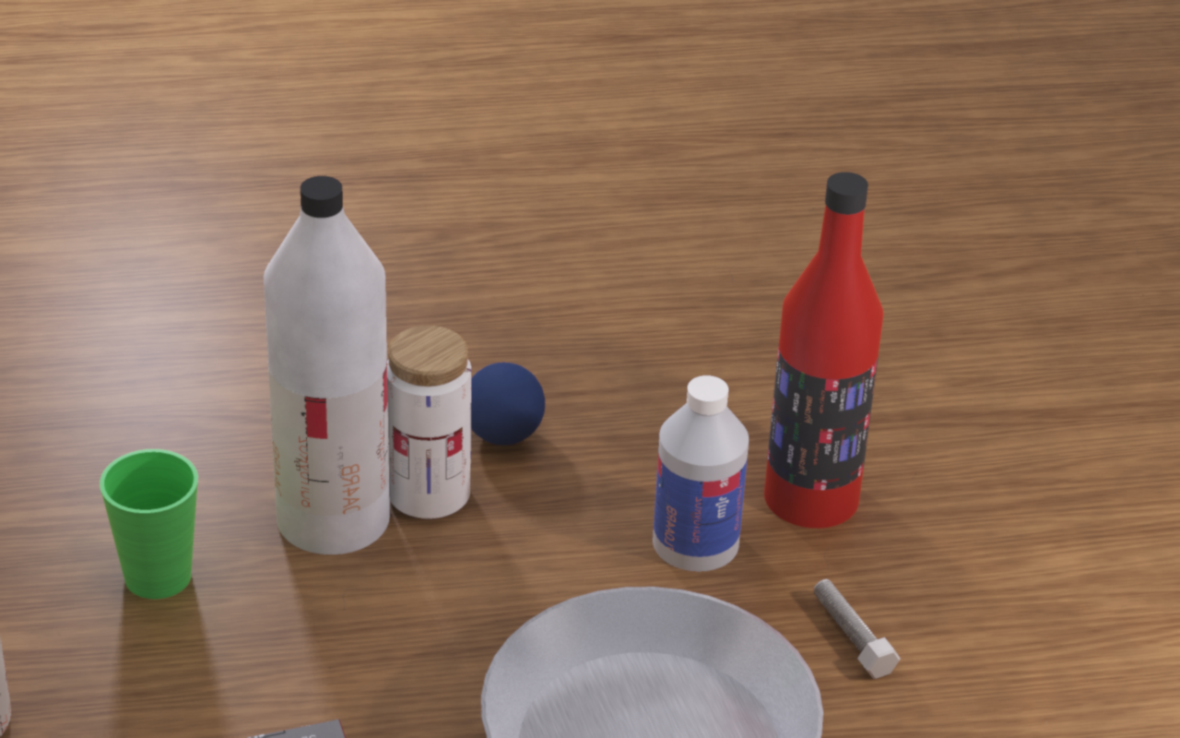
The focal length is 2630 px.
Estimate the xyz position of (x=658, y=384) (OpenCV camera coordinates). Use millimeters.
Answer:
(57, 13, 2195)

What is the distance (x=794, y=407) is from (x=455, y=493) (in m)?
0.272

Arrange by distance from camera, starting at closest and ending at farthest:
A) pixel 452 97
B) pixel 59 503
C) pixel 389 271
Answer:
1. pixel 59 503
2. pixel 389 271
3. pixel 452 97

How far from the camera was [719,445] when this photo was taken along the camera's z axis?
1952mm

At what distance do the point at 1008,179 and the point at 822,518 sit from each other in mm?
535

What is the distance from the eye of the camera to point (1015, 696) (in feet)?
6.311

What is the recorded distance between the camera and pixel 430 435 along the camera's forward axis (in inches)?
78.49

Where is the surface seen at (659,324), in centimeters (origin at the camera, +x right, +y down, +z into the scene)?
(6.0, -3.8, 225.9)

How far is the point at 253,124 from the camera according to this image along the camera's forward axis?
2480mm

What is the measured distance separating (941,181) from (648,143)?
0.907ft

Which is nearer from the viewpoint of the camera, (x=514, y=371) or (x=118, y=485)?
(x=118, y=485)

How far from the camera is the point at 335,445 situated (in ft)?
6.399

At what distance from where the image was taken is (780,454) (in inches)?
80.08

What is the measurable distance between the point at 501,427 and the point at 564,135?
48.0 cm

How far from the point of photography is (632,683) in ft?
6.285

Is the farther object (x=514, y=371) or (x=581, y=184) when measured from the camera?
(x=581, y=184)

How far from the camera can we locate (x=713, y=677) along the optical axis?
6.309 ft
